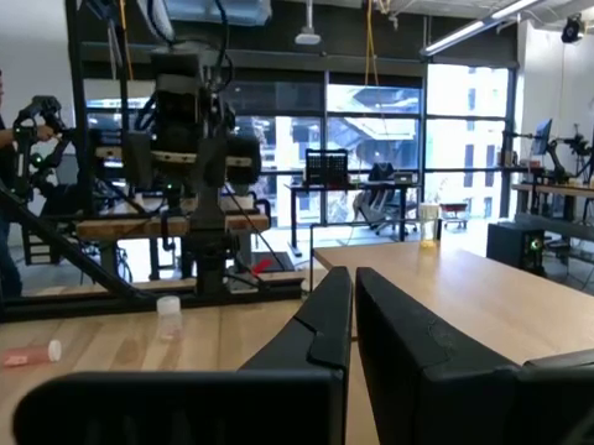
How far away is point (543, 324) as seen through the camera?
11.49 inches

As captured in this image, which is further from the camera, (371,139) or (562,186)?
(371,139)

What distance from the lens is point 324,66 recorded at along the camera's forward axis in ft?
15.17

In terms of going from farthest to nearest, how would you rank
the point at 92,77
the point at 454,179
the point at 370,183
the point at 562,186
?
the point at 454,179 > the point at 370,183 > the point at 92,77 > the point at 562,186

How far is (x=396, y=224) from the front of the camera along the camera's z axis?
4898 mm

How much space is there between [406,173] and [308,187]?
132.6cm

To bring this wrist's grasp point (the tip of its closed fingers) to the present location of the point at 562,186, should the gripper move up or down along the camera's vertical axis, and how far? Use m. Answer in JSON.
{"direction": "up", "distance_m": 0.320}

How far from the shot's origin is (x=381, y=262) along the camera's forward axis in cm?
48.3

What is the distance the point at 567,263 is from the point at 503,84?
254.9cm

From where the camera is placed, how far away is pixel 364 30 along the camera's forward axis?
15.004ft

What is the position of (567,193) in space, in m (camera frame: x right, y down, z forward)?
(2.140, -0.230, 3.026)

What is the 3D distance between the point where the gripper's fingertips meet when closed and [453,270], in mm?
377

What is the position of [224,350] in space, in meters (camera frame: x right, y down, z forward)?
(-0.101, 0.180, 0.575)

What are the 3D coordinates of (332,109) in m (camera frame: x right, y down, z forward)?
(0.427, -1.348, 4.758)

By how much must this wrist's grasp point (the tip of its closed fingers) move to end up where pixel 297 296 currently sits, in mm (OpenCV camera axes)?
(-15, 123, 663)

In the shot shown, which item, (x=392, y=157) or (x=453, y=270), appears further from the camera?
(x=392, y=157)

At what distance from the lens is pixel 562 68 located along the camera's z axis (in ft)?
15.09

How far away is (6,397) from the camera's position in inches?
18.79

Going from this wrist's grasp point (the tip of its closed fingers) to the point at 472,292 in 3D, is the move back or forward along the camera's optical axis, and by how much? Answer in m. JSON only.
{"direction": "forward", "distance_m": 0.262}

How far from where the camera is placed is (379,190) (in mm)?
4779

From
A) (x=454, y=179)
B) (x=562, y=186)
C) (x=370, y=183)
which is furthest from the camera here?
(x=454, y=179)

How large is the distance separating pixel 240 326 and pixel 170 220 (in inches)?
43.41

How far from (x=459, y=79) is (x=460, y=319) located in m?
5.25

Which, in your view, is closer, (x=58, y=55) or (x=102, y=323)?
(x=102, y=323)

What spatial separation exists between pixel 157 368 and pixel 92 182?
152.2cm

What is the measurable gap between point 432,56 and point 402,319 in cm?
533.5

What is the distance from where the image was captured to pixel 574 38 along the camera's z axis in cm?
436.7
